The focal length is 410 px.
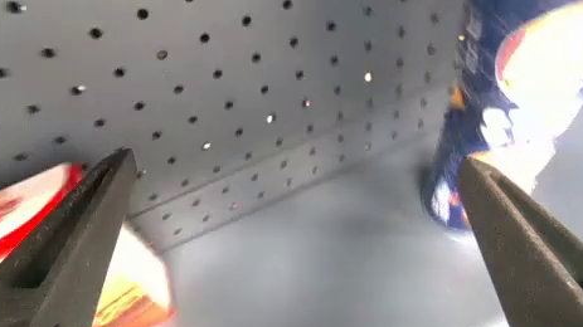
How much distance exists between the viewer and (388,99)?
1.193ft

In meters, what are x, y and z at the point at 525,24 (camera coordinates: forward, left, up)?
(0.202, -0.107, 0.064)

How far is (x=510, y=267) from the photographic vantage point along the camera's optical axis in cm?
10.0

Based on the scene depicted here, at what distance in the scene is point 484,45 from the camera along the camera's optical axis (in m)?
0.223

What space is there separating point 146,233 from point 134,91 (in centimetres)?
13.7

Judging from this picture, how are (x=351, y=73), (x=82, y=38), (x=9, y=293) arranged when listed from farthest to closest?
(x=351, y=73)
(x=82, y=38)
(x=9, y=293)

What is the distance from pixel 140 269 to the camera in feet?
0.928

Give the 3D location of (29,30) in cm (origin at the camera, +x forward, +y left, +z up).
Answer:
(21.0, 13.6, 6.9)

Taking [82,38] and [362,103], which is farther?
[362,103]

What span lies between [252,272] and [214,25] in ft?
0.632

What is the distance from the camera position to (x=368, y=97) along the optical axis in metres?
0.353

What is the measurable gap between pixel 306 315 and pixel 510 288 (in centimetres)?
22.8

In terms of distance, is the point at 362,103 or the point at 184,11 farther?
the point at 362,103

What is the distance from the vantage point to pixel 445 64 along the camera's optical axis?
36.3cm

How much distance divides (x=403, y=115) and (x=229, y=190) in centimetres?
17.0

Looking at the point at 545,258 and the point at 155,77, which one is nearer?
the point at 545,258

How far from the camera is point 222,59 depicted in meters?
0.273

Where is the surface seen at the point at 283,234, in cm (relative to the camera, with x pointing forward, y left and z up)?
(35.5, 0.7, -6.1)

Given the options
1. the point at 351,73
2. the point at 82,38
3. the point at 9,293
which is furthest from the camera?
the point at 351,73

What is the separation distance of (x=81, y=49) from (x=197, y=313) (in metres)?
0.211

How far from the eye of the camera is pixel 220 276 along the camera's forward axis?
0.338m

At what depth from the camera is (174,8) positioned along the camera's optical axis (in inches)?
9.31

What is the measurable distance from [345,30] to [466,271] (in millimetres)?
197
